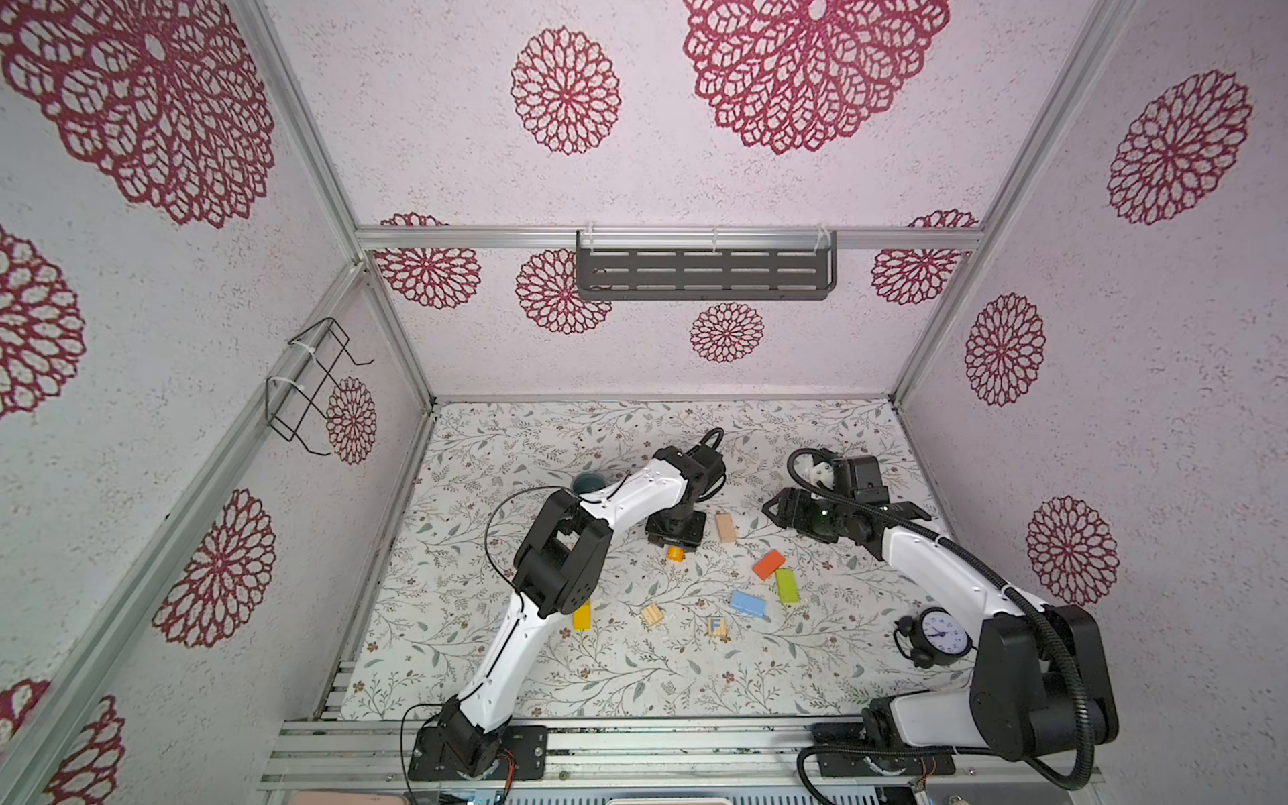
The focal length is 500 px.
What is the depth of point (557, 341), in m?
1.149
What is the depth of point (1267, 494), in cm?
54.6
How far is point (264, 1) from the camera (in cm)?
70.2
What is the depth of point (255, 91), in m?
0.727
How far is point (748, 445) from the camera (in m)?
1.154
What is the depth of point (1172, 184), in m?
0.638
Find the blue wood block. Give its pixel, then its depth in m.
(741, 602), 0.904 m
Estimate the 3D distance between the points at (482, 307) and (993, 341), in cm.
103.7
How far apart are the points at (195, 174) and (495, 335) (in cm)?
57.1
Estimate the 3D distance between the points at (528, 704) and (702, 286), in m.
0.793
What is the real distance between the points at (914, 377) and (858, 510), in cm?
69.6
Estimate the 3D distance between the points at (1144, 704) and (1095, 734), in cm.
39.3
